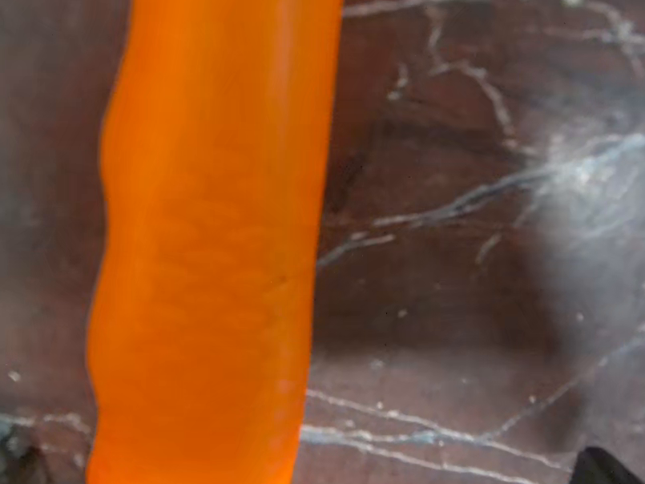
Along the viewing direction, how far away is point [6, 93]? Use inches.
2.3 in
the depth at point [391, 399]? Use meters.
0.095 m
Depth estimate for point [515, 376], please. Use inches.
3.7 in
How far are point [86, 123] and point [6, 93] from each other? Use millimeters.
9 mm
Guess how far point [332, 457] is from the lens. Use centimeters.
10.4 cm
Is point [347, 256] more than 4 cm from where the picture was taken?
Yes
